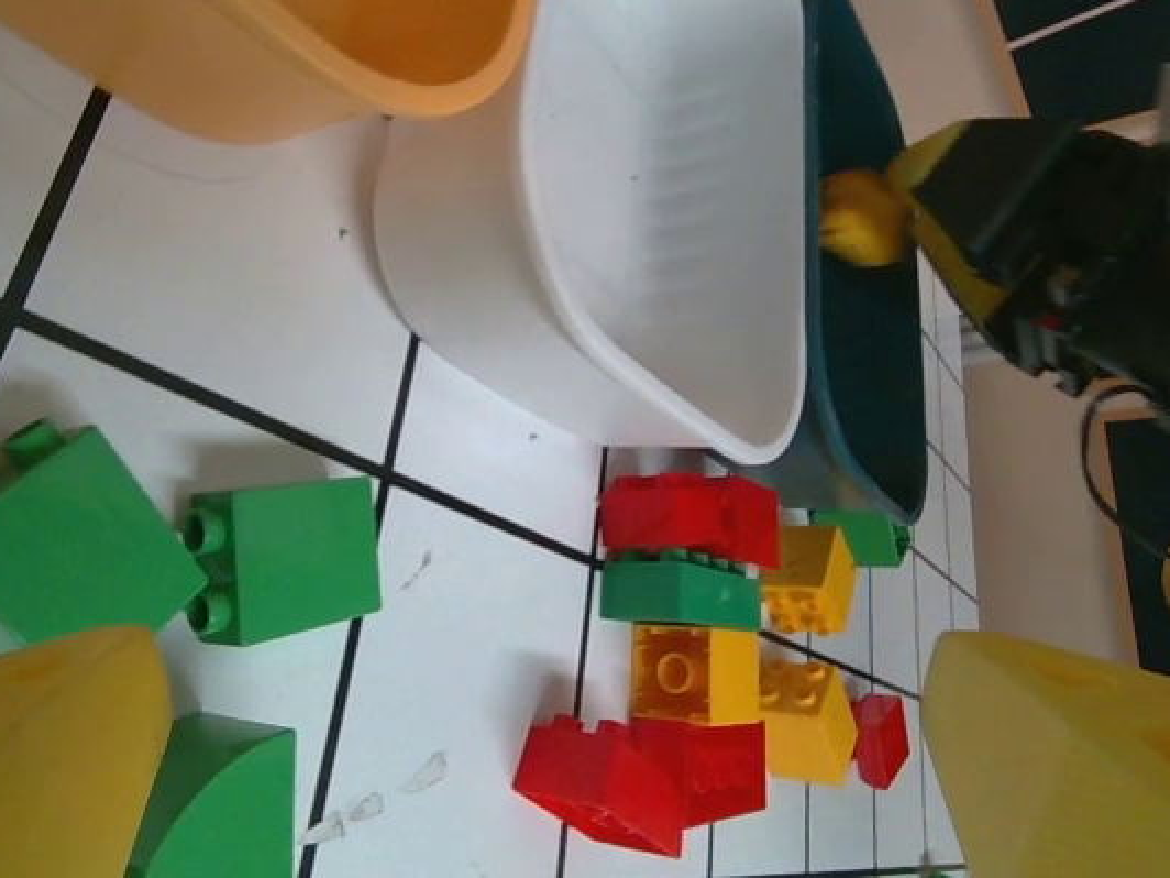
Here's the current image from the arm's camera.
(1) Find the distance between the red lego seen at (588, 777) and the camera.
(A) 9.4 cm (B) 24.1 cm (C) 5.9 cm (D) 15.0 cm
Solution: (B) 24.1 cm
(2) How far should the jaws open to grab the yellow lego seen at (696, 674)?
(A) 0.7 cm (B) 3.1 cm (C) 1.1 cm (D) 1.8 cm
Solution: (B) 3.1 cm
(3) The yellow lego seen at (696, 674) — how long is it?
(A) 12.5 cm (B) 4.6 cm (C) 7.6 cm
Solution: (B) 4.6 cm
(4) How far apart, point to point, are the yellow lego seen at (696, 674) and the red lego seen at (588, 777)?
(A) 6.9 cm (B) 4.0 cm (C) 11.8 cm (D) 20.2 cm
Solution: (A) 6.9 cm
